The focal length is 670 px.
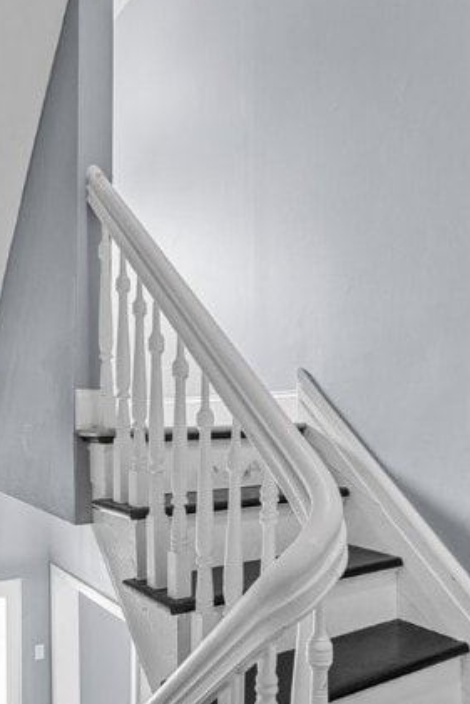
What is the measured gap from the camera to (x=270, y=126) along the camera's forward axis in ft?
9.72

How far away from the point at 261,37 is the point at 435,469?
2.00 meters

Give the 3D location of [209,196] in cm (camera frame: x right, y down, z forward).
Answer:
(-12, -71, 333)

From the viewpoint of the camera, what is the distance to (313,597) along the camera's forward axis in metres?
0.98

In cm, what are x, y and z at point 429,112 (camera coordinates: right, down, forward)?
(58, -70, 223)

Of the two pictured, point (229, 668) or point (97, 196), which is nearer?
point (229, 668)

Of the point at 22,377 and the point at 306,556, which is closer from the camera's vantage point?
the point at 306,556

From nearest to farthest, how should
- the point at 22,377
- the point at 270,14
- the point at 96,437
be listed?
1. the point at 96,437
2. the point at 22,377
3. the point at 270,14

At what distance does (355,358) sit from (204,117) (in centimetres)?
164

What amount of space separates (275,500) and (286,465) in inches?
4.0

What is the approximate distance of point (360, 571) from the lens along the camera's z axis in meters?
1.89

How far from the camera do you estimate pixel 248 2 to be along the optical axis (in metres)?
3.19

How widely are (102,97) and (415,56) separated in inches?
38.4

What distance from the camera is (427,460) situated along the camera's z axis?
2.08 metres

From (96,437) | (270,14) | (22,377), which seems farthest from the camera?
(270,14)

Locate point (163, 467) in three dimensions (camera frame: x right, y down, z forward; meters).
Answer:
(-0.18, 0.29, 1.67)

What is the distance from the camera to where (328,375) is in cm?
250

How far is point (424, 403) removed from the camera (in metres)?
2.12

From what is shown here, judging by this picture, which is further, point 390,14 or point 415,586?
point 390,14

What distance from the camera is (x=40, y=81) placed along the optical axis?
215cm

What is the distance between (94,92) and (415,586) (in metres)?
1.72

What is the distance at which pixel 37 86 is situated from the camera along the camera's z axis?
2151 millimetres

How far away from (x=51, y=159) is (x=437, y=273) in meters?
1.22
